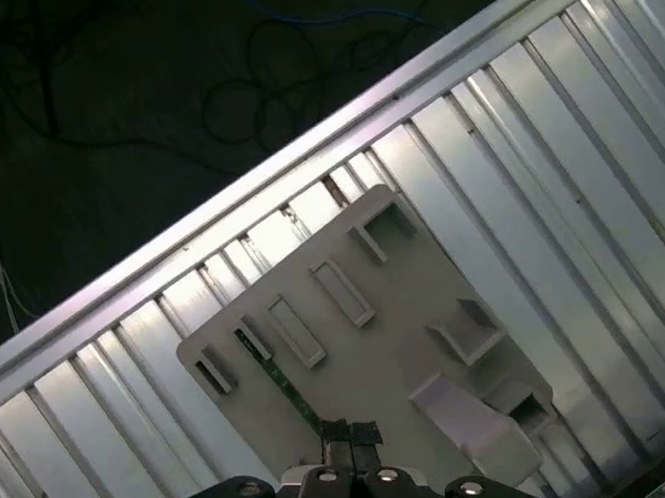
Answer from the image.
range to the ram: 340 millimetres
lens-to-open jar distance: not in this picture
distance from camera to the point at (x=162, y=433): 358 millimetres
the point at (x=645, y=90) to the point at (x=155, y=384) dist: 459 millimetres
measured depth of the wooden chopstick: can't see any wooden chopstick
